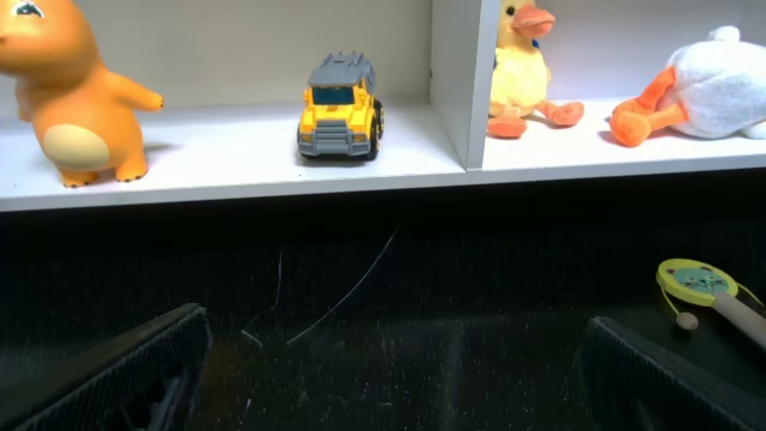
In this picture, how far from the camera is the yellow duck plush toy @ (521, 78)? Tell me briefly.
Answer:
36.0 centimetres.
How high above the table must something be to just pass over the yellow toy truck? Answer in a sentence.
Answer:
Its top is 16.3 centimetres up.
